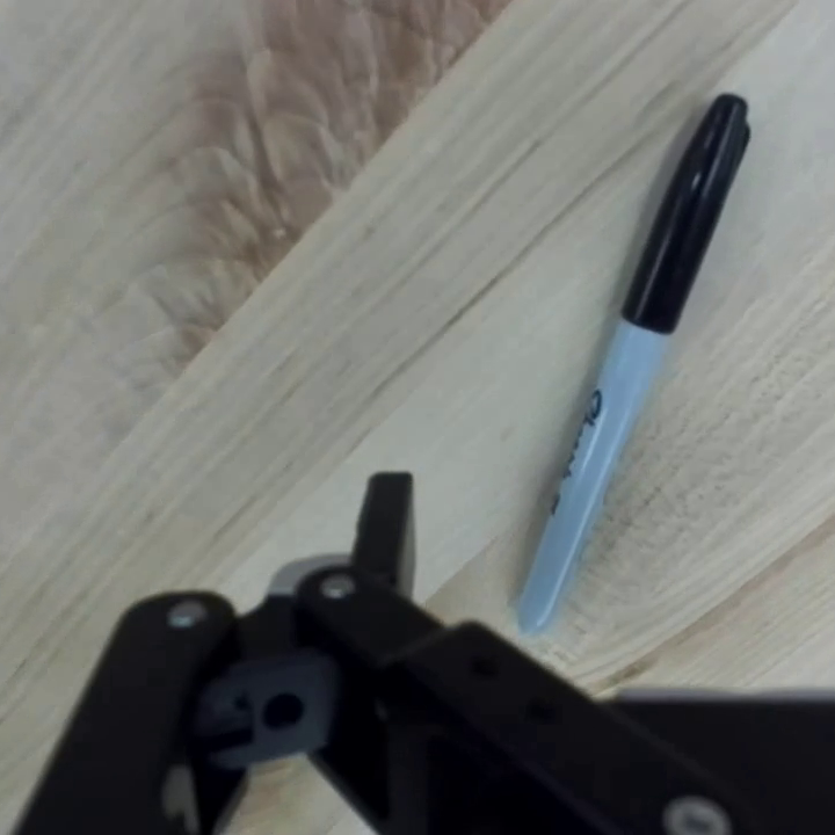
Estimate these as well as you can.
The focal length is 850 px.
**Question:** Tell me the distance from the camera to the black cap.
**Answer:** 18.0 cm from the camera.

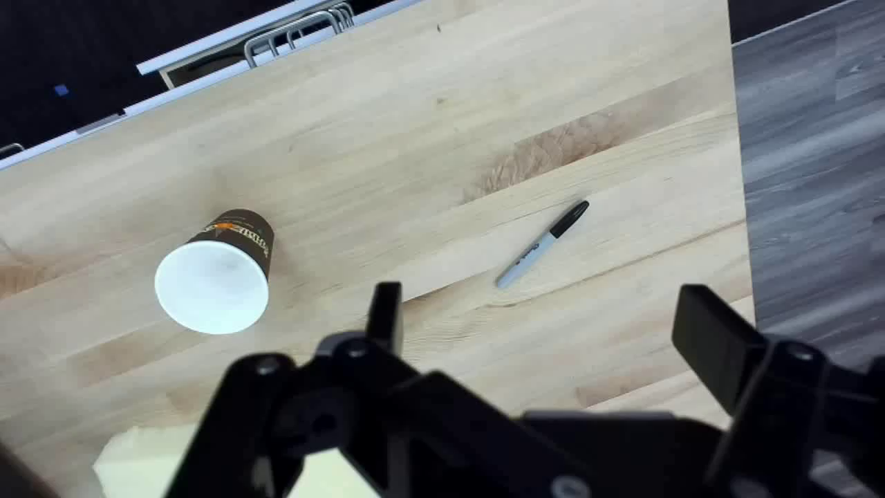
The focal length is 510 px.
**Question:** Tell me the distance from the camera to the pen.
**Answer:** 55.7 cm from the camera.

